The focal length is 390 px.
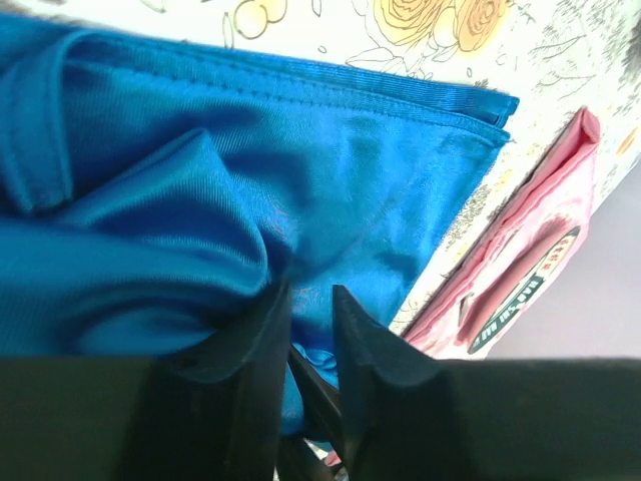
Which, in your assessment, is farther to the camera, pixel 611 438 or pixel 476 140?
pixel 476 140

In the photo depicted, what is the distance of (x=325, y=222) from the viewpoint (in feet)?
0.474

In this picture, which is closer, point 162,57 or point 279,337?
point 162,57

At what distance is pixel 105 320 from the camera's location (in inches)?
3.75

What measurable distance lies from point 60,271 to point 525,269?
0.438 meters

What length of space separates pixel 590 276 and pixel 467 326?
0.412 meters

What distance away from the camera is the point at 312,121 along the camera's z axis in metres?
0.110

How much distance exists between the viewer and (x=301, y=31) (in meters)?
0.093

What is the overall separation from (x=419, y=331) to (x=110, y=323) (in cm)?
26.0

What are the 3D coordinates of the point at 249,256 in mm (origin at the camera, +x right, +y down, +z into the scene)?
(-19, 4, 118)

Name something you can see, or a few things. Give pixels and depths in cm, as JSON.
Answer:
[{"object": "napkin", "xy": [331, 170], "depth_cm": 12.8}]

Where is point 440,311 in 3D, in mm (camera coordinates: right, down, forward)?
(100, 53, 309)

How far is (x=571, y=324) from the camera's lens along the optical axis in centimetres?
70.1

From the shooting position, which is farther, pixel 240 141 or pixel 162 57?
pixel 240 141

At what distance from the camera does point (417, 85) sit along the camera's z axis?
0.434ft

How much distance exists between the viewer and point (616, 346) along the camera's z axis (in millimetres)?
662

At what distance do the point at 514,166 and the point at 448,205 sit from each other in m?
0.081

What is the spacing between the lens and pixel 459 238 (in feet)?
0.873
